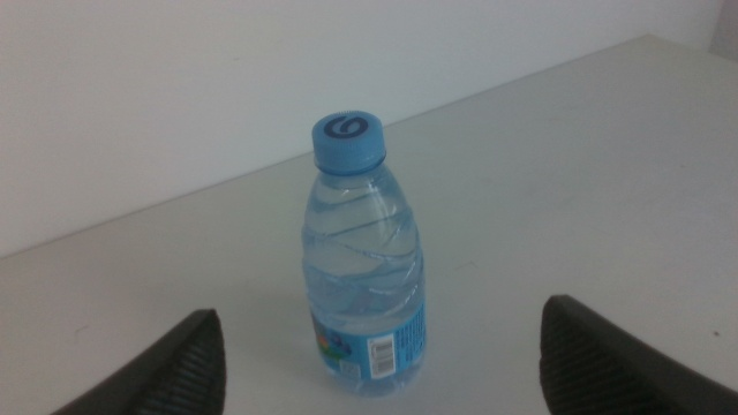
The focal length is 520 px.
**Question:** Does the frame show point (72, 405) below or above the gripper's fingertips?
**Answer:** below

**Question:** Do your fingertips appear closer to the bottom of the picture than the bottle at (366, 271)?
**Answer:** yes

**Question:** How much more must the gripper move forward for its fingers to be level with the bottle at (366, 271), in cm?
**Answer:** 13.2 cm

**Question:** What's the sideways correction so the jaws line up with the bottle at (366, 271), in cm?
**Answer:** 0.6 cm left

